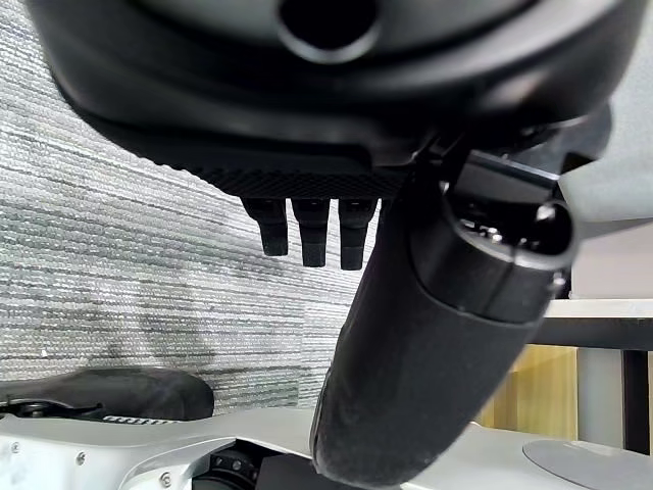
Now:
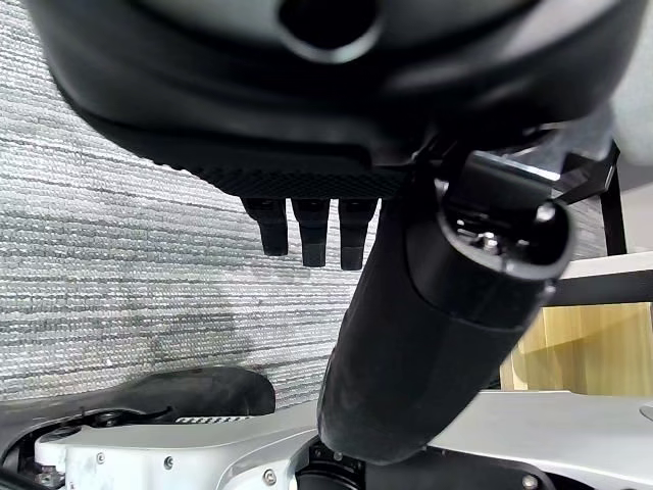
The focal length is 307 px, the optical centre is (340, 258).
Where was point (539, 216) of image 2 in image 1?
on the gripper
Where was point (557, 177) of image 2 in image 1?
on the gripper
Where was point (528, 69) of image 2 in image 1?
on the gripper
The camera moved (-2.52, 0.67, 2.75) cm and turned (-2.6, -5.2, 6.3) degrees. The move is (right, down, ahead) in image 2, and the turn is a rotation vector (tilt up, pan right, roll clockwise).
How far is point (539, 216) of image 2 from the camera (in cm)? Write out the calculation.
Match in image 1: it moves with the camera, so can't triangulate
Depth by eye: about 5.6 cm
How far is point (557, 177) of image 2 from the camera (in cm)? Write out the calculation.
Match in image 1: it moves with the camera, so can't triangulate
Depth by eye: about 5.2 cm
